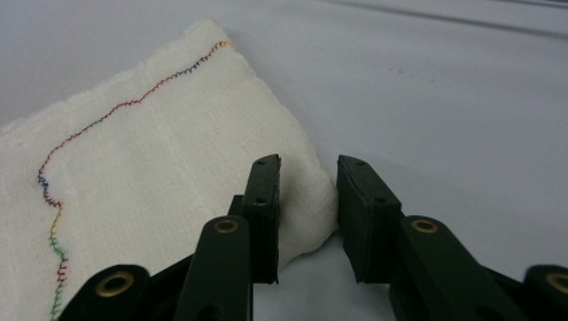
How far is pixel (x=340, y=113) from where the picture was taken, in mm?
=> Approximately 133 millimetres
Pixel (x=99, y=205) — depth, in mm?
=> Approximately 121 millimetres
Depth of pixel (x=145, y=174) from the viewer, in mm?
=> Approximately 123 millimetres
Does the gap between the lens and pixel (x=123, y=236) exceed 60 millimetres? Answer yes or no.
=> Yes
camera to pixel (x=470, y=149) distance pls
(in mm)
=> Approximately 112 millimetres
